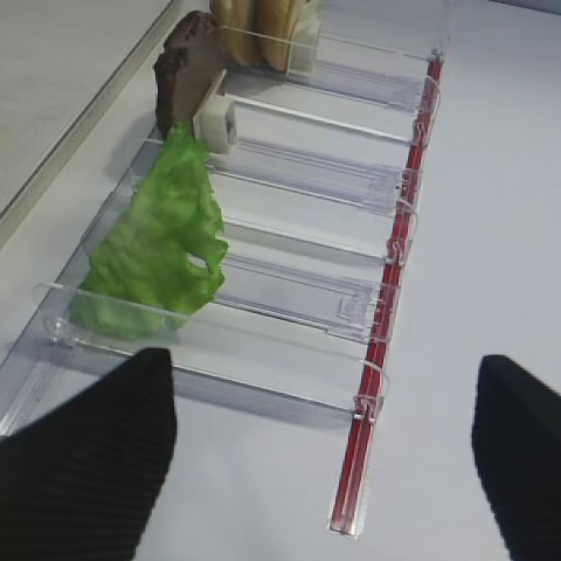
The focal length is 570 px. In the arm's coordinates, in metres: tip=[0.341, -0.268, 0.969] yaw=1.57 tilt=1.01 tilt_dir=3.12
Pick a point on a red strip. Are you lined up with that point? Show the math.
Red strip: at (382, 352)
Where the gripper would land if lowered vertically: (316, 540)
Error right in the image ≈ 0.037 m
Error up in the image ≈ 0.097 m
Image right, in the arm's axes = (cos(yaw), sin(yaw)) = (cos(1.57), sin(1.57)) = (0.001, 1.000)
Image up, in the arm's axes = (-sin(yaw), cos(yaw)) = (-1.000, 0.001)
Move = error right × image right + error up × image up = 0.037 × (0.001, 1.000) + 0.097 × (-1.000, 0.001) = (-0.097, 0.037) m
Target = tip + move = (0.341, -0.268) + (-0.097, 0.037) = (0.244, -0.231) m
Distance to move = √((-0.097)² + 0.037²) = 0.104 m
Lined up (within 0.02 m)? 0.104 ≥ 0.02, so no
